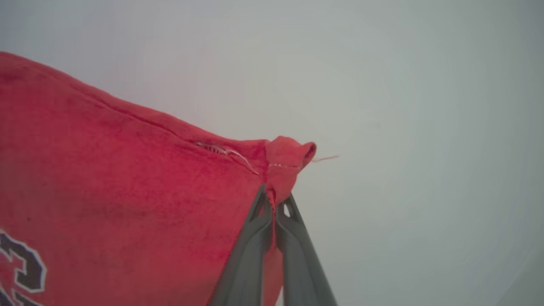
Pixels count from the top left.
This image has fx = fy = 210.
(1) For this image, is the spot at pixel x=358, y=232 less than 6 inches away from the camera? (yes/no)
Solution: No
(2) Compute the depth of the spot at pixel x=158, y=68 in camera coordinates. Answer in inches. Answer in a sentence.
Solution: Seen from the camera, the spot at pixel x=158, y=68 lies at a depth of 9.4 inches.
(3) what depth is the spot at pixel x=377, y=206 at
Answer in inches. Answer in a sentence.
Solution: The spot at pixel x=377, y=206 appears at a camera distance of 9.1 inches.
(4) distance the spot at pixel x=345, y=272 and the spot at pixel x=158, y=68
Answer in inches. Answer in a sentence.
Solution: The spot at pixel x=345, y=272 and the spot at pixel x=158, y=68 sit about 12.8 inches from each other.
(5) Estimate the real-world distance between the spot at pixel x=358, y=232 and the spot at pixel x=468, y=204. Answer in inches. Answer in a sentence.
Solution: The 3D distance between the spot at pixel x=358, y=232 and the spot at pixel x=468, y=204 comes to 4.7 inches.
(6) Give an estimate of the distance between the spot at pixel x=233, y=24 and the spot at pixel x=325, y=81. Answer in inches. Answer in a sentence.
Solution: Measured in 3D, the distance from the spot at pixel x=233, y=24 to the spot at pixel x=325, y=81 is 4.8 inches.
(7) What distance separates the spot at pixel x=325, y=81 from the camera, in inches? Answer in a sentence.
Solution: The spot at pixel x=325, y=81 lies at roughly 9.1 inches from the camera.
